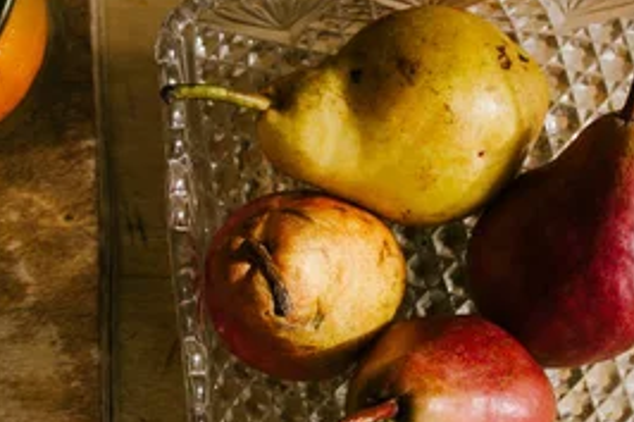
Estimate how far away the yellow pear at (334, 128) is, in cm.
57.4
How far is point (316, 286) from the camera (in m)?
0.569
